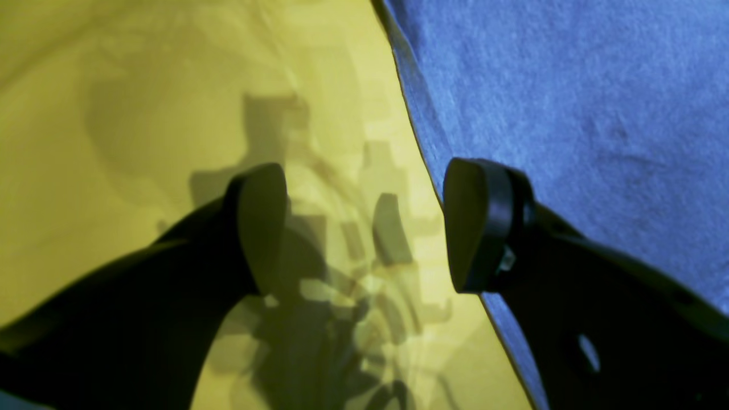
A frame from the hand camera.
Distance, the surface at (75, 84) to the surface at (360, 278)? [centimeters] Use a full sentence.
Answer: The distance separating the surface at (75, 84) and the surface at (360, 278) is roughly 22.9 centimetres.
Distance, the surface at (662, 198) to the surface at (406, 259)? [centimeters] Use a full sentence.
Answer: The distance separating the surface at (662, 198) and the surface at (406, 259) is roughly 16.6 centimetres.
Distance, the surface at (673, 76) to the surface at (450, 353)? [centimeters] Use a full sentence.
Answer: The distance separating the surface at (673, 76) and the surface at (450, 353) is roughly 22.6 centimetres.
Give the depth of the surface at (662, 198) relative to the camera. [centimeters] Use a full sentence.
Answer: The scene depth at the surface at (662, 198) is 19.3 centimetres.
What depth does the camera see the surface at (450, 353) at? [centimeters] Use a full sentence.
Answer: The surface at (450, 353) lies at roughly 20.4 centimetres from the camera.
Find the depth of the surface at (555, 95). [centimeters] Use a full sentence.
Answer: The scene depth at the surface at (555, 95) is 19.4 centimetres.
